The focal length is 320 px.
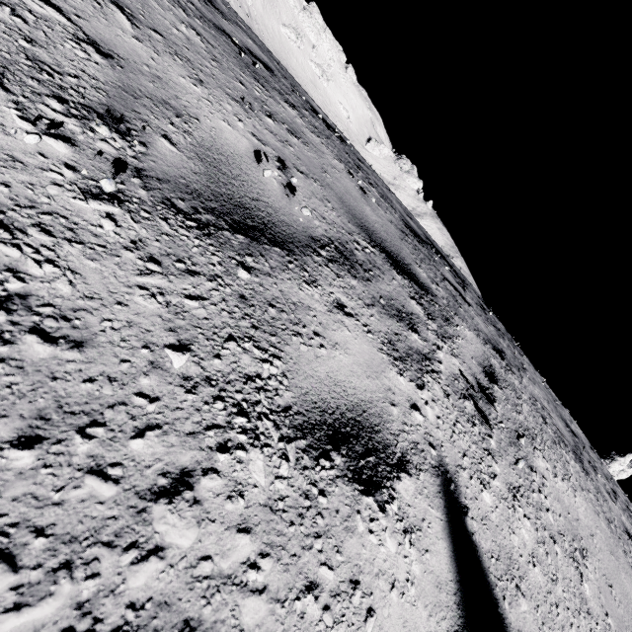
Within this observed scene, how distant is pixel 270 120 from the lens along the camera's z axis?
255cm

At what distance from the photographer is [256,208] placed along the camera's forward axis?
169 cm

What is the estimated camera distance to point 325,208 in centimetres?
234

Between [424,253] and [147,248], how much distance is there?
396 cm

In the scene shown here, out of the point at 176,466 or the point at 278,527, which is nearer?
the point at 176,466

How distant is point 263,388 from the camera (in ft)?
3.70

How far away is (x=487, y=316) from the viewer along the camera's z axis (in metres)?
6.16

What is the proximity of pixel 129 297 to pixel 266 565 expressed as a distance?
847 millimetres

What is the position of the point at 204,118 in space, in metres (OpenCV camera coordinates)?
(-0.63, -1.12, 1.80)

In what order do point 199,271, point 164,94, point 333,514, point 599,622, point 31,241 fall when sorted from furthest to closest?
point 599,622 → point 164,94 → point 199,271 → point 333,514 → point 31,241

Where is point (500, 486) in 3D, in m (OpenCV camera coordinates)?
(1.18, 1.09, 2.03)

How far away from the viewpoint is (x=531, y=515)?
7.02ft

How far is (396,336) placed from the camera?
6.82 feet

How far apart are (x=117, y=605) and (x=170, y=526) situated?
0.49 feet

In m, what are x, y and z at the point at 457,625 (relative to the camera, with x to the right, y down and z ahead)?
(0.54, 1.17, 1.20)

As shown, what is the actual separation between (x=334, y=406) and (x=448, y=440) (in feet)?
3.10

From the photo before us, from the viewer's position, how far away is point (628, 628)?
2342mm

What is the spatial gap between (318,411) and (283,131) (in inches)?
94.2

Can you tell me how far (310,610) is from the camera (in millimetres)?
862

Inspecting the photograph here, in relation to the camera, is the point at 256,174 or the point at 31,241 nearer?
the point at 31,241

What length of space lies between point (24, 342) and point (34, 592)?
494 mm

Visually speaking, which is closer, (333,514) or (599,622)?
(333,514)

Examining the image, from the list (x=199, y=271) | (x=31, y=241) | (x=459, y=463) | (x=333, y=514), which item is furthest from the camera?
(x=459, y=463)
